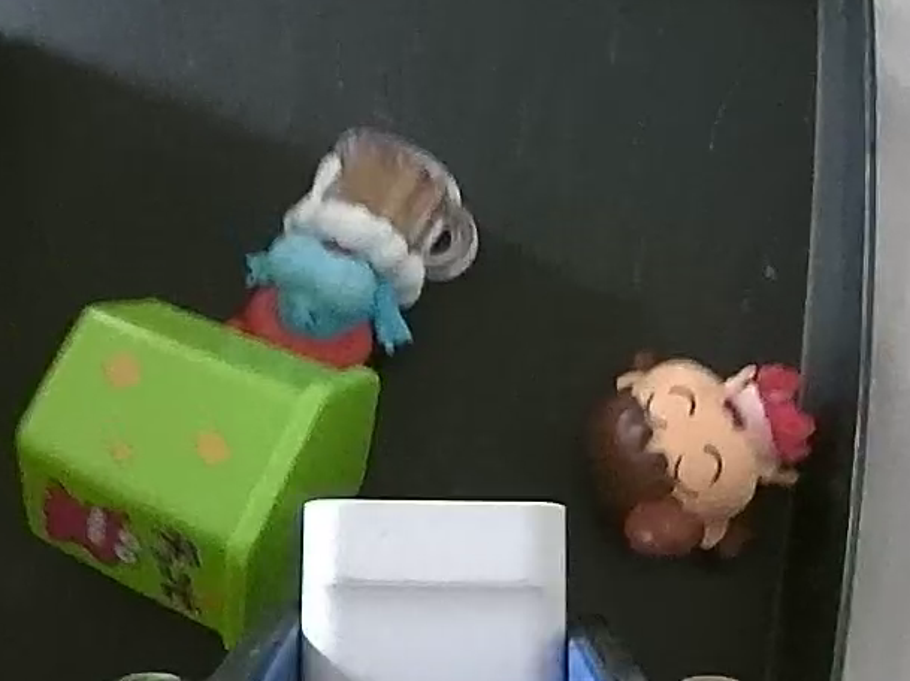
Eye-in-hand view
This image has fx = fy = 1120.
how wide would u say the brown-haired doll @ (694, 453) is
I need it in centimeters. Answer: approximately 4 cm
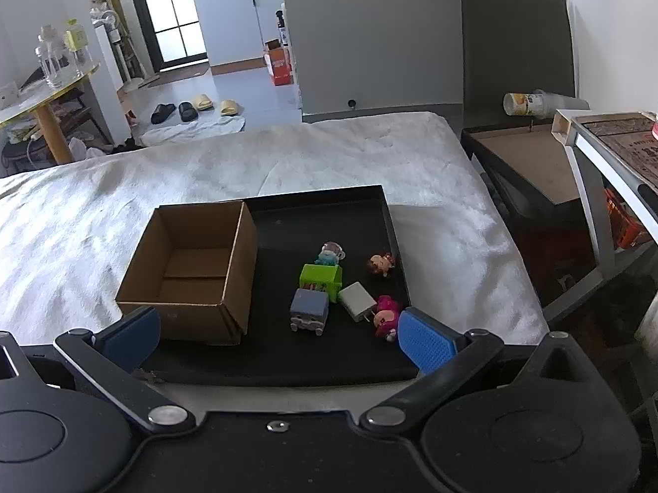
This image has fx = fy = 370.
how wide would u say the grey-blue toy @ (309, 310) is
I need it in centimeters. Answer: approximately 5 cm
